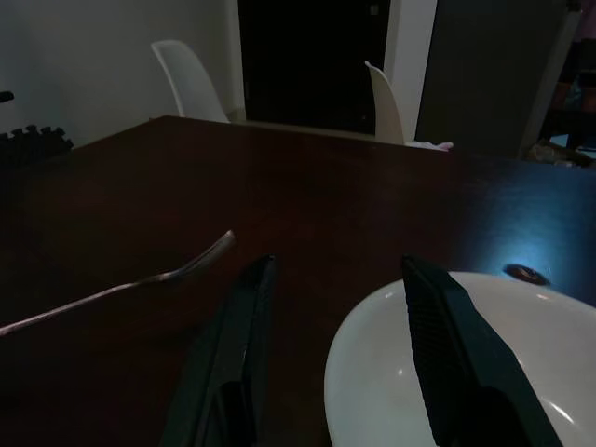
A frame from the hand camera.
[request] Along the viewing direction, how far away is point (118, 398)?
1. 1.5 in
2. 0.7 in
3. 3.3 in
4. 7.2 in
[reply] 4
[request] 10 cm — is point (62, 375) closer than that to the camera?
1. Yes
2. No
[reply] 2
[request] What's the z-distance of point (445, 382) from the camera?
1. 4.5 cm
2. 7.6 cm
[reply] 2
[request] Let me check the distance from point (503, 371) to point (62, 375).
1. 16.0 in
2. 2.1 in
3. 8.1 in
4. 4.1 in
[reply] 3
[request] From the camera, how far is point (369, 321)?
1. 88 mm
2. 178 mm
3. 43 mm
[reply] 2
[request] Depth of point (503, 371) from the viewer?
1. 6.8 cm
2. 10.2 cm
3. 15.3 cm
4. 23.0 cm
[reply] 1
